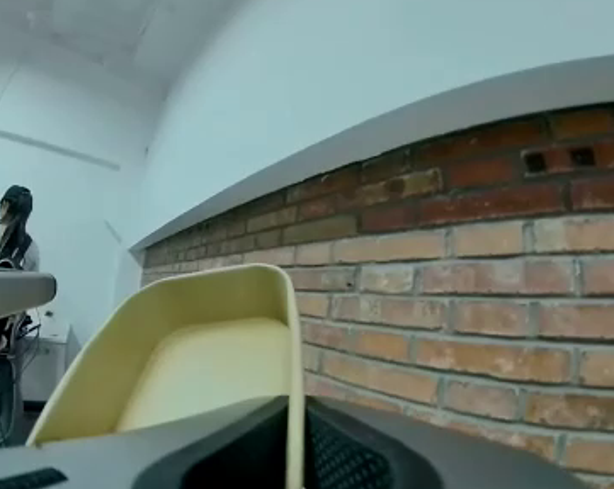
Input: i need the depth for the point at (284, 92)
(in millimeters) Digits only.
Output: 569
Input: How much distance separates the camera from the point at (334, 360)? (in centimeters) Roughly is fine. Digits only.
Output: 47
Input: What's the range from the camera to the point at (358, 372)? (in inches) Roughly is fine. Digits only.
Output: 17
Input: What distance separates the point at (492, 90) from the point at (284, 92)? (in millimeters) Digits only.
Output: 443
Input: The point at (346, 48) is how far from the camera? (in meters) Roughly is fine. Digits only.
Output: 0.45
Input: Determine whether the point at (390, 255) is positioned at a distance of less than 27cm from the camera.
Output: no
